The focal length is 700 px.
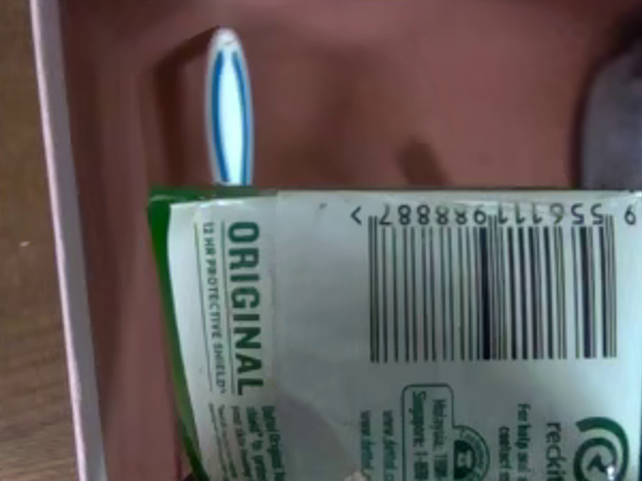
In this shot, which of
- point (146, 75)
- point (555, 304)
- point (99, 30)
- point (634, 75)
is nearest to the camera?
point (555, 304)

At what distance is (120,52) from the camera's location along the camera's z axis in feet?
0.714

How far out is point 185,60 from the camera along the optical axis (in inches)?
9.03

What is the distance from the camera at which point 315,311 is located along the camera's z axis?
0.220 ft

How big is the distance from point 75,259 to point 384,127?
123mm

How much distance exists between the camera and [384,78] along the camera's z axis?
0.769ft

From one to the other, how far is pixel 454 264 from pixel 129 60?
182mm

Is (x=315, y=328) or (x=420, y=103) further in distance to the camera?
(x=420, y=103)

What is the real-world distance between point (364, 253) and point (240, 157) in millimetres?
141

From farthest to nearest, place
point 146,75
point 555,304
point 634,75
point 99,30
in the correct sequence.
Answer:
point 146,75 → point 634,75 → point 99,30 → point 555,304

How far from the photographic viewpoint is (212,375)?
0.231 ft

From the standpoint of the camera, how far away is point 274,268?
0.222ft

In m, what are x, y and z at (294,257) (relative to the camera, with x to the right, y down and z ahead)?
(-0.002, 0.002, 0.067)

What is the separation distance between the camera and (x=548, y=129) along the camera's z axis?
0.236 metres

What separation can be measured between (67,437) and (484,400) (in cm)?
19.6

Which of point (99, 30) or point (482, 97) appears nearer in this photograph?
point (99, 30)

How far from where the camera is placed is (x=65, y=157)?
0.143 meters

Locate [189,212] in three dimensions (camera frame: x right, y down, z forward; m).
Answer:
(-0.012, -0.003, 0.070)

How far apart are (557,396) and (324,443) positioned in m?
0.023

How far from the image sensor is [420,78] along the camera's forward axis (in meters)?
0.235

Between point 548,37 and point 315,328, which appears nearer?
point 315,328

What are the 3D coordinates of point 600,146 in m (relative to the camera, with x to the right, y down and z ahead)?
(0.086, -0.029, 0.205)

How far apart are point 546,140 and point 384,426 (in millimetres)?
192
